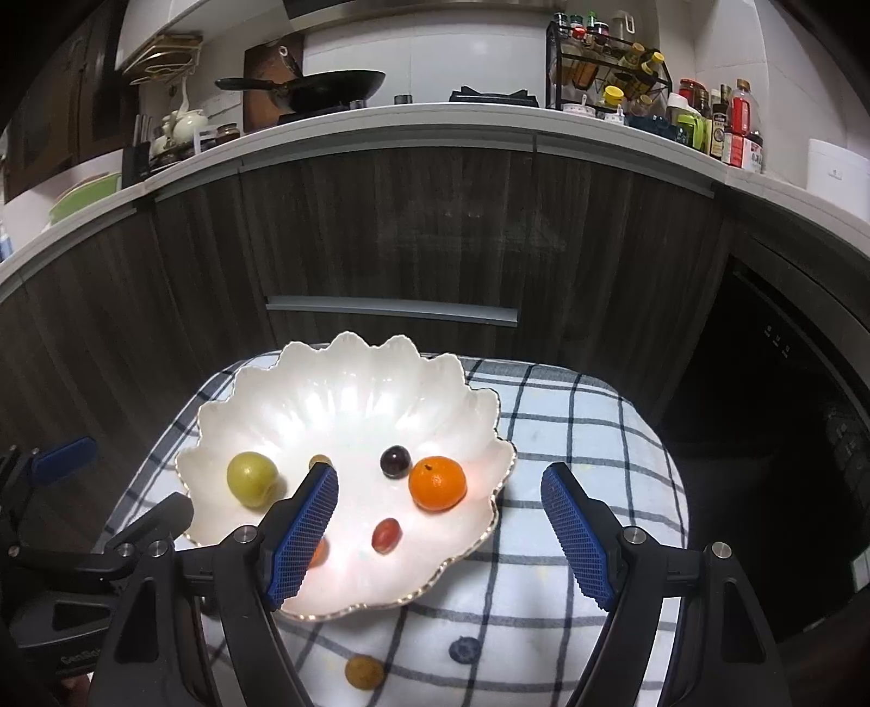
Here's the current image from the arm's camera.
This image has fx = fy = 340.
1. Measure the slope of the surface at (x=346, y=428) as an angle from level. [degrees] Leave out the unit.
4
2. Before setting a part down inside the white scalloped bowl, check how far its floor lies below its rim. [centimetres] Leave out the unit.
6.0
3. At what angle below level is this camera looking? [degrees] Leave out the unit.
35
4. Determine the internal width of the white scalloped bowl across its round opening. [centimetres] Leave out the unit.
26.9
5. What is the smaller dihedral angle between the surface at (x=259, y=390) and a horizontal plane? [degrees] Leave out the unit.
55
